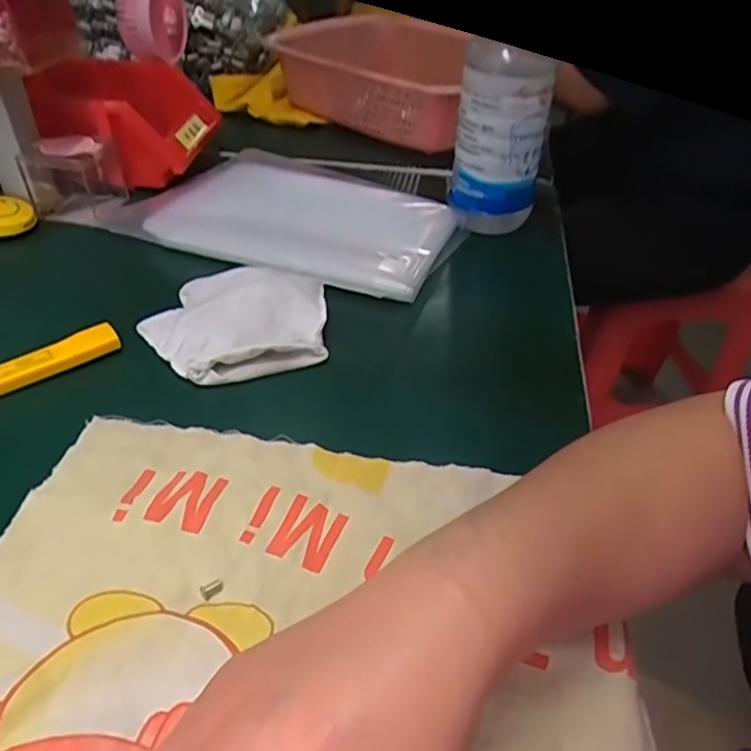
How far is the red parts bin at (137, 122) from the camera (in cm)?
57.4
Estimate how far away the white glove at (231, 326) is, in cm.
39.6
